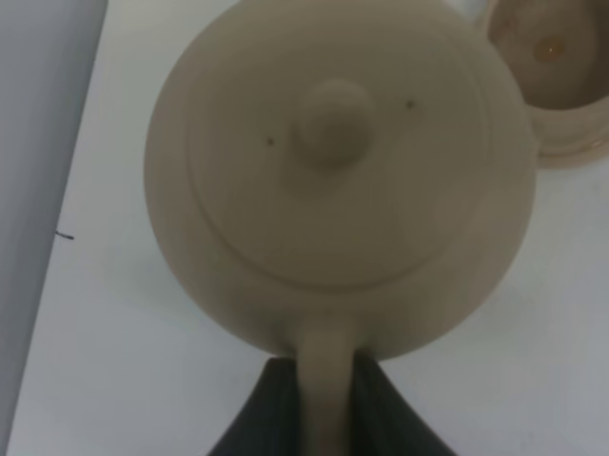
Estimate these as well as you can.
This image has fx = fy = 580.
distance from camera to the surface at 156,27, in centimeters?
23.5 centimeters
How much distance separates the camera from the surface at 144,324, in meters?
0.250 meters
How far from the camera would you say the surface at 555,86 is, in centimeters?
21.4 centimeters
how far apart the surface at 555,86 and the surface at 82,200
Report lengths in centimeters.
19.3 centimeters
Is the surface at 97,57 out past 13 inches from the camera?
no
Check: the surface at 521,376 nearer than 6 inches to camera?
no
